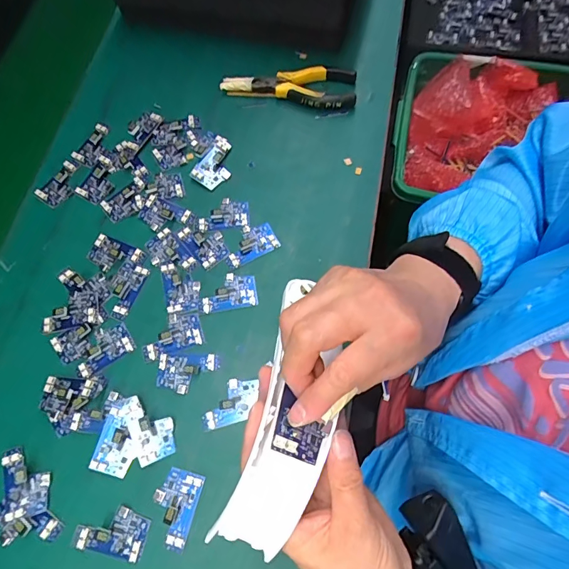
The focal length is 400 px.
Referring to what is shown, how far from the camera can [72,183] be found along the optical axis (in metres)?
0.457

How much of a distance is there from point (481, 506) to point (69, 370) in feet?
1.166

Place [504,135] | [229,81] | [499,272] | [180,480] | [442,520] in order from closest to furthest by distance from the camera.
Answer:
[442,520] → [499,272] → [180,480] → [229,81] → [504,135]

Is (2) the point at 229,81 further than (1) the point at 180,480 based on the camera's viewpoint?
Yes

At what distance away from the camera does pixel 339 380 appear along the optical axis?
21.9 centimetres

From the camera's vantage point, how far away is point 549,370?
230mm

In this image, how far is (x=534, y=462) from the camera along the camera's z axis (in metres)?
0.211

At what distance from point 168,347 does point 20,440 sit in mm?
152

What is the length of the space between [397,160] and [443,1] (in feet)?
1.302

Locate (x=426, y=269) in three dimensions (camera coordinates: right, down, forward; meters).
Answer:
(0.100, -0.011, 0.285)

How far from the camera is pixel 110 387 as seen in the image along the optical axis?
375 mm

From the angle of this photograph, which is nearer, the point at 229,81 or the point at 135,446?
the point at 135,446

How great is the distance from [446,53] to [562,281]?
65.4 cm

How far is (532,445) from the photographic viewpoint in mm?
219

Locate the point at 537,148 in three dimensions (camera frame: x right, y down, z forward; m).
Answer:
(0.219, -0.117, 0.349)

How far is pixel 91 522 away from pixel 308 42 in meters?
0.553

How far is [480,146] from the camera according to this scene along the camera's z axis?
68.1cm

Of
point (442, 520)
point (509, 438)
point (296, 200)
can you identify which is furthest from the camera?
point (296, 200)

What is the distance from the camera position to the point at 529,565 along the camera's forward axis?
0.205m

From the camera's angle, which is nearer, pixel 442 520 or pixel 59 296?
pixel 442 520

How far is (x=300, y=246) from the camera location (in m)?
0.425

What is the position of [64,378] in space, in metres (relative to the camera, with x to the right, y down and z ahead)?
(-0.206, 0.089, 0.378)

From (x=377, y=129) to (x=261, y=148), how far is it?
141 mm
